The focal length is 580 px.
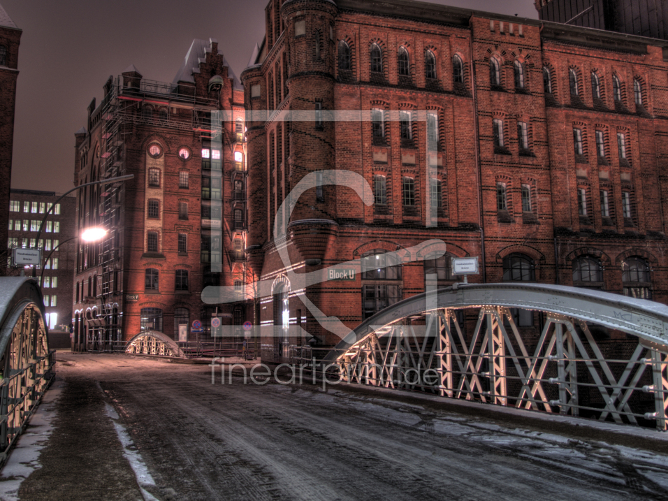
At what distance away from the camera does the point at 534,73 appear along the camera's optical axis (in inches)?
1124

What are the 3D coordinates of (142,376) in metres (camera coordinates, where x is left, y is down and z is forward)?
(6.61, 4.37, 19.95)

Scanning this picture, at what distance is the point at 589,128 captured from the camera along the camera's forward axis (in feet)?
96.9

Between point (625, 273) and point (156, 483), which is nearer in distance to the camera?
point (156, 483)

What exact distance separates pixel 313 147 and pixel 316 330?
7.61 meters

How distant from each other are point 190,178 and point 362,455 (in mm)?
43396

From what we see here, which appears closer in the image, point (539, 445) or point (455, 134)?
point (539, 445)

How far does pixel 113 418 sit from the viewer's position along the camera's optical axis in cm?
1065

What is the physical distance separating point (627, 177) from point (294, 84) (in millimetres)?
17879

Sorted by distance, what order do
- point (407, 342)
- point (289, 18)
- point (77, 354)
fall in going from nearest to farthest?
point (407, 342) → point (289, 18) → point (77, 354)

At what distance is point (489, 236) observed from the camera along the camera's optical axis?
26728mm

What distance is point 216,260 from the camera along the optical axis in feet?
158

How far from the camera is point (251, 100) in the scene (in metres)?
31.1

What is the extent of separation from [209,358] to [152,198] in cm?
1925

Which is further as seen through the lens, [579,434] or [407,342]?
[407,342]

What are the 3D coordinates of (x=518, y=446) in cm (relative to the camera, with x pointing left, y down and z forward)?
(-248, 264, 786)

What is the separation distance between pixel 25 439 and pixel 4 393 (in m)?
2.20

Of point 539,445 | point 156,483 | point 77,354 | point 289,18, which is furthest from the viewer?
point 77,354

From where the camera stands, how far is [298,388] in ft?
51.3

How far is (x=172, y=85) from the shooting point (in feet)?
161

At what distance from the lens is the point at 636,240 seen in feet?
95.8

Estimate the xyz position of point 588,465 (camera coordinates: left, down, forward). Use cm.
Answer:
(-295, 249, 678)

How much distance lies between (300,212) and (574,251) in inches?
540
